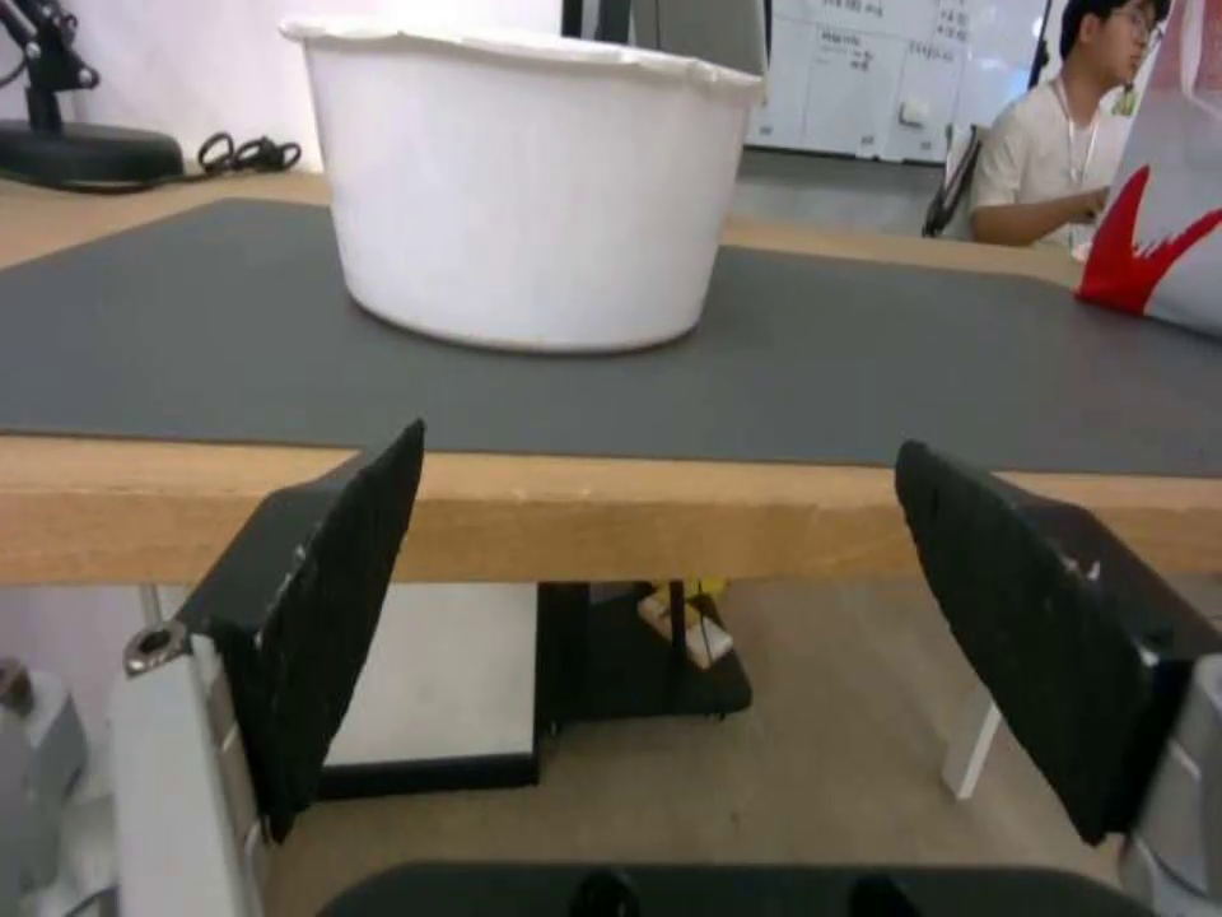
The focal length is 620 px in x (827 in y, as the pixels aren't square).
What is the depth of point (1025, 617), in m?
0.09
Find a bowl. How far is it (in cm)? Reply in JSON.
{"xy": [522, 191], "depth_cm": 24.9}
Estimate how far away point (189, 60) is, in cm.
71.1
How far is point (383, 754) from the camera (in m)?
1.05
